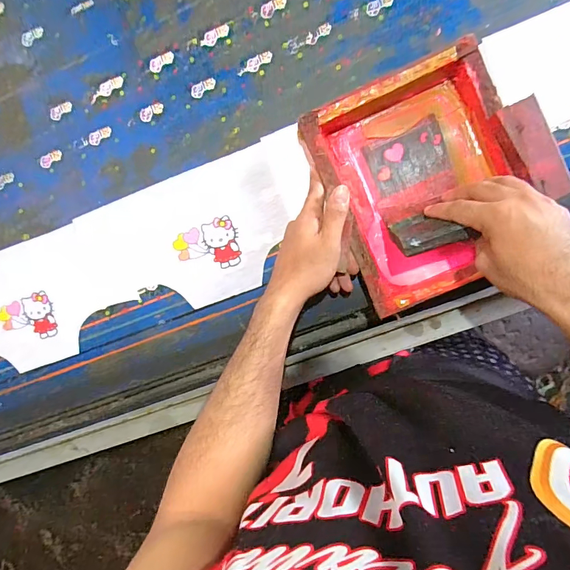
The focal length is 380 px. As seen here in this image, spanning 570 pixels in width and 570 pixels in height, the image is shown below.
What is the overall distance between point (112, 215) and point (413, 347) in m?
0.430

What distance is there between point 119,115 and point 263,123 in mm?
193

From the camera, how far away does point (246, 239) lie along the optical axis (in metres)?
0.496

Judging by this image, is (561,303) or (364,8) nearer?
(561,303)

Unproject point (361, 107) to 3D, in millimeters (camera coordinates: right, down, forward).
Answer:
(85, -196, 437)

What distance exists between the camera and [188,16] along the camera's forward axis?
502 millimetres

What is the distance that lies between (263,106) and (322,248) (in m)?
0.213

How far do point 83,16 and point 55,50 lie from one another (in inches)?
2.25

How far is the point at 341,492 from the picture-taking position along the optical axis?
0.233m

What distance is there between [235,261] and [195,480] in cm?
26.2

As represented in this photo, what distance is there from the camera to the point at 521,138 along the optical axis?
1.287ft

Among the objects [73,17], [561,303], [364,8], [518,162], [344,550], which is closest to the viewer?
[344,550]

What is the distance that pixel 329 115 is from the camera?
1.441 ft

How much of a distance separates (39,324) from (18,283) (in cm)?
6.2

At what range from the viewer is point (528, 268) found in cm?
31.2

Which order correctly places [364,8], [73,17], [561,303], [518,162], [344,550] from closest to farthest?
1. [344,550]
2. [561,303]
3. [518,162]
4. [364,8]
5. [73,17]

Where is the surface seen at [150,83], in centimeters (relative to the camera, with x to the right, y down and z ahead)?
(-17.2, -25.8, 51.2)

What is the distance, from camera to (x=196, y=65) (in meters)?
0.503

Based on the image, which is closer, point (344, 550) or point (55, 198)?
point (344, 550)

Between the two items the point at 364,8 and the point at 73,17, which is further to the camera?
the point at 73,17

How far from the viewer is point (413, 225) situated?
40.2 centimetres

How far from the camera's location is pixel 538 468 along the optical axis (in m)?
0.211

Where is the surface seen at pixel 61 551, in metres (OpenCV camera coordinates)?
(-1.066, 1.274, 1.795)
